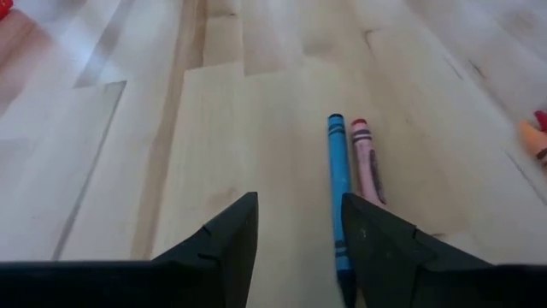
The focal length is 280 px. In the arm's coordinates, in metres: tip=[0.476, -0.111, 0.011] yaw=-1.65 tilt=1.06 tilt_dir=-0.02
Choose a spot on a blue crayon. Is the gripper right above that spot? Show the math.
Blue crayon: at (340, 184)
Going straight down, the gripper lands at: (302, 220)
Error right in the picture: about 0.018 m
Error up in the picture: about 0.013 m
Picture right, in the arm's axes = (cos(yaw), sin(yaw)) = (cos(-1.65), sin(-1.65)) = (-0.079, -0.997)
Picture up, in the arm's axes = (-sin(yaw), cos(yaw)) = (0.997, -0.079)
Move = error right * picture right + error up * picture up = 0.018 * (-0.079, -0.997) + 0.013 * (0.997, -0.079) = (0.012, -0.019) m
Target = tip + move = (0.476, -0.111) + (0.012, -0.019) = (0.488, -0.130) m
Distance to move = sqrt(0.012^2 + (-0.019)^2) = 0.022 m
Lined up (within 0.02 m)? 0.022 >= 0.02, so no
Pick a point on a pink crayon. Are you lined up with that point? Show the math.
Pink crayon: at (361, 137)
Going straight down, the gripper lands at: (302, 220)
Error right in the picture: about 0.032 m
Error up in the picture: about 0.039 m
Picture right, in the arm's axes = (cos(yaw), sin(yaw)) = (cos(-1.65), sin(-1.65)) = (-0.079, -0.997)
Picture up, in the arm's axes = (-sin(yaw), cos(yaw)) = (0.997, -0.079)
Move = error right * picture right + error up * picture up = 0.032 * (-0.079, -0.997) + 0.039 * (0.997, -0.079) = (0.036, -0.035) m
Target = tip + move = (0.476, -0.111) + (0.036, -0.035) = (0.512, -0.146) m
Distance to move = sqrt(0.036^2 + (-0.035)^2) = 0.050 m
Lined up (within 0.02 m)? 0.050 >= 0.02, so no
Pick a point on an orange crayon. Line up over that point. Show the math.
Orange crayon: at (532, 137)
Going straight down, the gripper lands at: (302, 220)
Error right in the picture: about 0.108 m
Error up in the picture: about 0.032 m
Picture right, in the arm's axes = (cos(yaw), sin(yaw)) = (cos(-1.65), sin(-1.65)) = (-0.079, -0.997)
Picture up, in the arm's axes = (-sin(yaw), cos(yaw)) = (0.997, -0.079)
Move = error right * picture right + error up * picture up = 0.108 * (-0.079, -0.997) + 0.032 * (0.997, -0.079) = (0.023, -0.110) m
Target = tip + move = (0.476, -0.111) + (0.023, -0.110) = (0.499, -0.221) m
Distance to move = sqrt(0.023^2 + (-0.110)^2) = 0.112 m
Lined up to begin with (within 0.02 m)? 0.112 >= 0.02, so no
